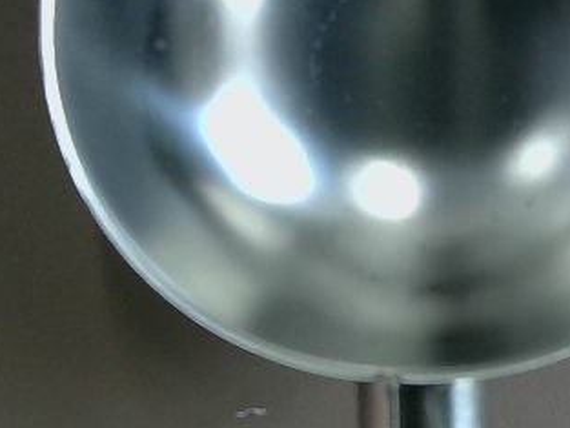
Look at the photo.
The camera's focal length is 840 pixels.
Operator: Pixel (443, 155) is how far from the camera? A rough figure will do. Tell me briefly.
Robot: Estimated at 14 cm.
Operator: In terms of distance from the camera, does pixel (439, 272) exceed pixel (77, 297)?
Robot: no
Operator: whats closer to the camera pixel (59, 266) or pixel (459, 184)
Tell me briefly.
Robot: Pixel (459, 184) is nearer the lens.
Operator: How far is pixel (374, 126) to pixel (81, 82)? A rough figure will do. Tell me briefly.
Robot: 5 cm or so.
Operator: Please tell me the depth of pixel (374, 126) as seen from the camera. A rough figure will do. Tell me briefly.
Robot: Depth: 14 cm.
